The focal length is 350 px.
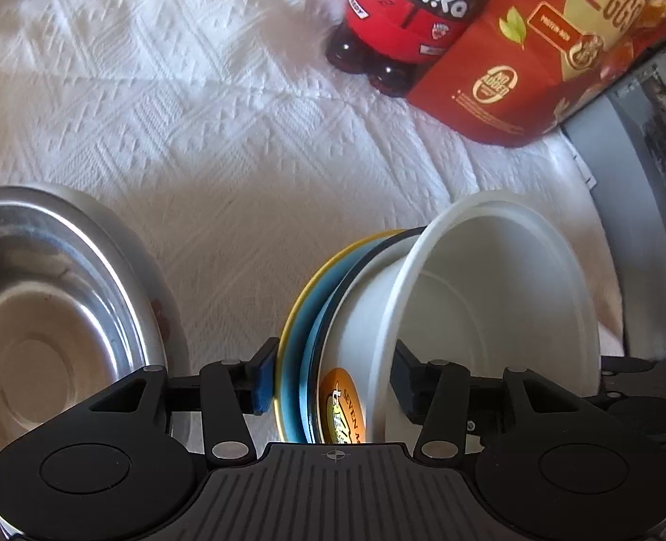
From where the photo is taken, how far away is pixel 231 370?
0.10 meters

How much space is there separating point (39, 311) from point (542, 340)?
0.27 metres

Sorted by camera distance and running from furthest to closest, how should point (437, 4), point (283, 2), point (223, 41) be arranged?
1. point (283, 2)
2. point (223, 41)
3. point (437, 4)

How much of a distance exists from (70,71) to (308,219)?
22.0 centimetres

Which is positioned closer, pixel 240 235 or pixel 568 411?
pixel 568 411

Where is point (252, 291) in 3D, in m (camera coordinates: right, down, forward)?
(-0.048, 0.013, 0.207)

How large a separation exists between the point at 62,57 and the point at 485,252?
1.027 feet

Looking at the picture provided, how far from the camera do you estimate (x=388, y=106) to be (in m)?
0.30

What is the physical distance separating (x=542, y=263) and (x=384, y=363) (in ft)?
0.35

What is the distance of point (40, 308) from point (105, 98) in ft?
0.50

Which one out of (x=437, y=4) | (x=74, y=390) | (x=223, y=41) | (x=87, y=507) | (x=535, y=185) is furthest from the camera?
(x=535, y=185)

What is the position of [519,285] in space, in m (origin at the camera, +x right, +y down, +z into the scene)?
(0.094, 0.008, 0.161)

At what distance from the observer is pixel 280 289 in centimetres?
21.4

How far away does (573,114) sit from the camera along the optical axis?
36.5cm

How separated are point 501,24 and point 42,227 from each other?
0.33 m

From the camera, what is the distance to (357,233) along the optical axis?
24.6cm

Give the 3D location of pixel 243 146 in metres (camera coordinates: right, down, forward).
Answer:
(-0.062, -0.086, 0.229)

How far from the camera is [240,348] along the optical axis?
19.5 cm

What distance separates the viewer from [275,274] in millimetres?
215

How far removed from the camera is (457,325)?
0.18 meters

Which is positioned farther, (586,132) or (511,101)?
(586,132)

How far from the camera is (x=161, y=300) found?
13.8 centimetres
